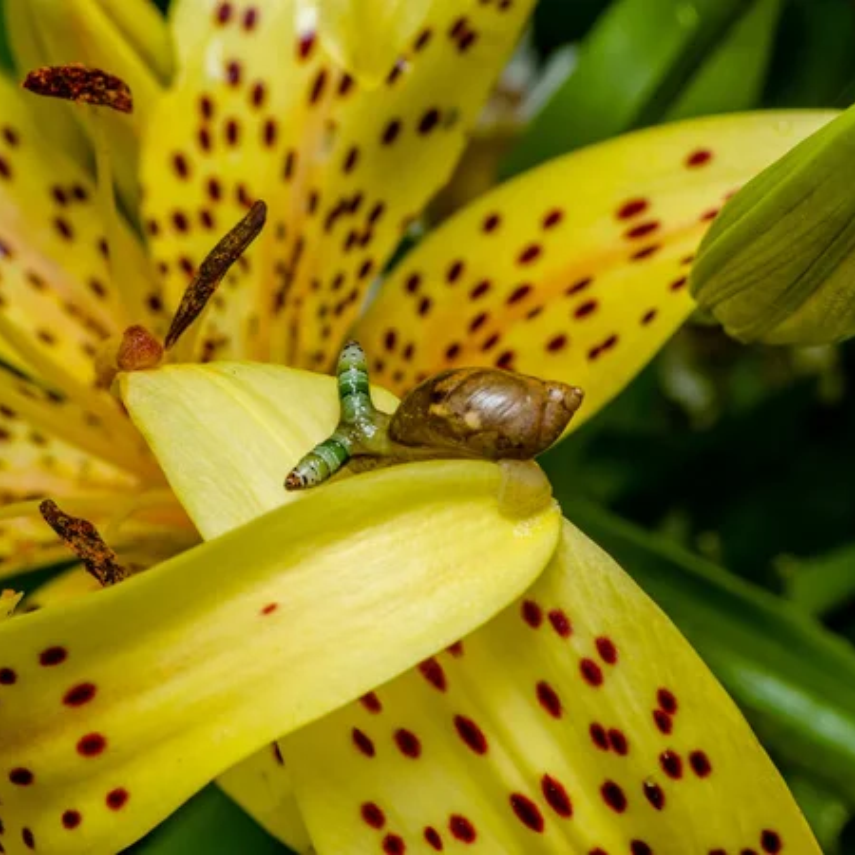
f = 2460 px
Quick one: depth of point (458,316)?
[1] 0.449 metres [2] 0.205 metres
2
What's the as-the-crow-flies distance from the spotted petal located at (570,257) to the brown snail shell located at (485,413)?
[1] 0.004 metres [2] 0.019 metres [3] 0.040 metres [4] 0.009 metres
3
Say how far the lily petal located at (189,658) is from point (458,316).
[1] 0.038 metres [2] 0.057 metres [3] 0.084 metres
2
